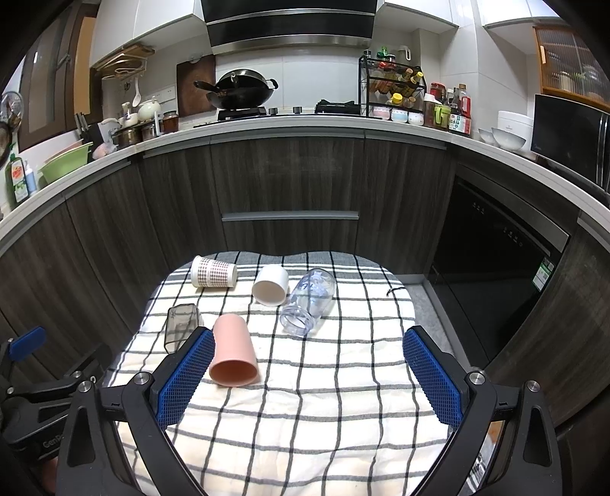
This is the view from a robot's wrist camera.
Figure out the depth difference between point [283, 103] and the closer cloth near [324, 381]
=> 817 millimetres
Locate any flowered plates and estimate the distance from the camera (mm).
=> This photo doesn't show any flowered plates.
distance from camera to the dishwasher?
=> 585 millimetres
